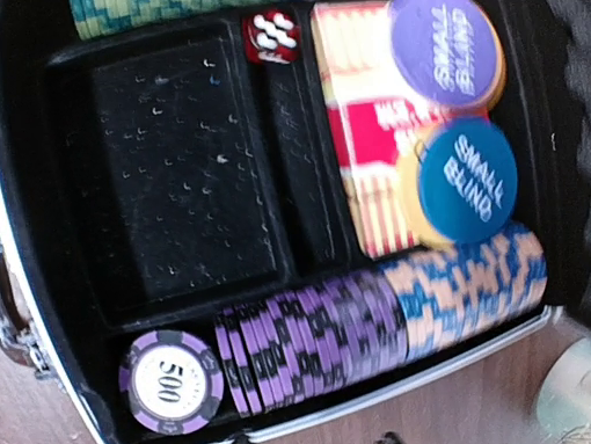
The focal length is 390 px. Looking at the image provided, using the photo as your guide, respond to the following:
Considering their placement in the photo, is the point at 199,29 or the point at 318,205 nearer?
the point at 199,29

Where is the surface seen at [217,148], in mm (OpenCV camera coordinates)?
(-29, -27, 142)

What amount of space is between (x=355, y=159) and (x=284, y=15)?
0.188 ft

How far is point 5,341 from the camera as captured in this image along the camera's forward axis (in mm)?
125

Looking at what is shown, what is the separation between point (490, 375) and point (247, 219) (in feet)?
0.54

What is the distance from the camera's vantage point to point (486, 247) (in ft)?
0.46

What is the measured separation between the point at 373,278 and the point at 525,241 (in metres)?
0.07

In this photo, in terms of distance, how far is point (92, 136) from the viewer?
0.431 ft

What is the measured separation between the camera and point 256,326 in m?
0.12

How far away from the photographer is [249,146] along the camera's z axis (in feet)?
0.47

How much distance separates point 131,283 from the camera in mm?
141

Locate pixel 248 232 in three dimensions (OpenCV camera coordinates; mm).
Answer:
(-18, 4, 149)

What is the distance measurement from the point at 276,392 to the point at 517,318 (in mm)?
113

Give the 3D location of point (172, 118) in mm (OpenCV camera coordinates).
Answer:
(-45, -38, 137)

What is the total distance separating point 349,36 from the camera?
127 mm

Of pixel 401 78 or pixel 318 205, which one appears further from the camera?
pixel 318 205

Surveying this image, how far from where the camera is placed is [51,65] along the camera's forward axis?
0.366 feet

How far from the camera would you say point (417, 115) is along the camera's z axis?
13.6 centimetres

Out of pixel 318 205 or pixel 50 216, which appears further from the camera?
pixel 318 205

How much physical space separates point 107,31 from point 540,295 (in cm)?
19.2

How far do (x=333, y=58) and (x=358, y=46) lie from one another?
0.01 meters
